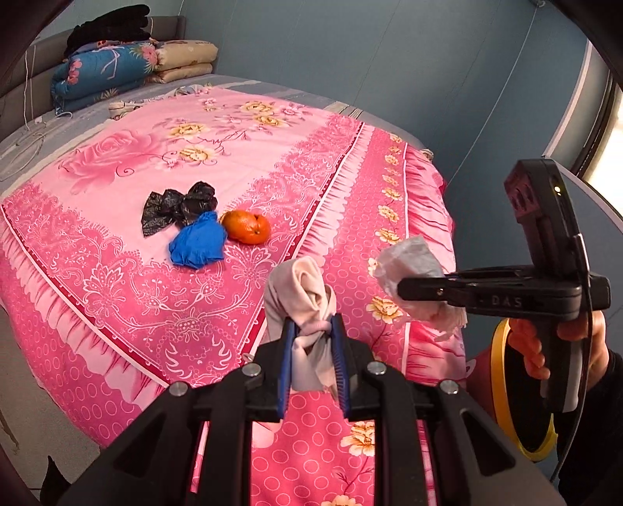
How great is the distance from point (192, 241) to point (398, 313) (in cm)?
28.8

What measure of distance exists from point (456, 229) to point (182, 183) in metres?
1.334

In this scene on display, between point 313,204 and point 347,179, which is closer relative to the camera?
point 313,204

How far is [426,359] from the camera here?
279mm

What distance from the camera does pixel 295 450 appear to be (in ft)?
0.554

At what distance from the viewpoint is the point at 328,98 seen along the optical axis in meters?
1.350

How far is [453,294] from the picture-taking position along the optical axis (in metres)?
0.146

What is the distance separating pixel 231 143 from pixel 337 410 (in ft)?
1.961

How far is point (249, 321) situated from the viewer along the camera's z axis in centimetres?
25.4

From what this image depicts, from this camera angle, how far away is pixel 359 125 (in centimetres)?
80.6

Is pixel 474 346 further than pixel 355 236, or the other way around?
pixel 474 346

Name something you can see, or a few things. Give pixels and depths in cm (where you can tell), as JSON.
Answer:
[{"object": "crinkled black plastic bag", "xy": [177, 206], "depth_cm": 31.1}, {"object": "crumpled blue plastic glove", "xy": [198, 241], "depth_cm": 26.7}, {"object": "orange mandarin peel", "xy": [246, 227], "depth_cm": 31.3}, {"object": "crumpled pale pink cloth wad", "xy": [301, 288], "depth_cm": 11.6}, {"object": "pink floral bedspread", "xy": [233, 148], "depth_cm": 51.0}, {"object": "yellow-rimmed bin", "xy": [506, 389]}]

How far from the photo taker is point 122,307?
0.207 meters

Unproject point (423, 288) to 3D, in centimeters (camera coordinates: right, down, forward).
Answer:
(8.7, 1.8, 17.2)

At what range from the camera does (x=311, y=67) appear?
1260 millimetres

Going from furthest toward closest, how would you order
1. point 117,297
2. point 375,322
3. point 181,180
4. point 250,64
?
point 250,64 → point 181,180 → point 375,322 → point 117,297

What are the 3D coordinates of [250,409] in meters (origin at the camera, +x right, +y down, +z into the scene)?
(-0.019, 0.045, 0.064)

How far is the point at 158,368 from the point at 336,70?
180.5 cm
